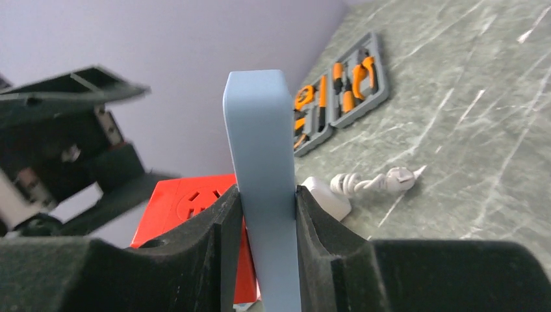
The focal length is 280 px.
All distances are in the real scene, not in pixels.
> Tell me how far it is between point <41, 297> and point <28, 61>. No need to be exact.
Approx. 0.85 m
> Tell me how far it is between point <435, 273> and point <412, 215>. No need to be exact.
Approx. 0.35 m
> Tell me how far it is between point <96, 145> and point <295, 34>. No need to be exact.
Approx. 0.63 m
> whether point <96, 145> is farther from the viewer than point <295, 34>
No
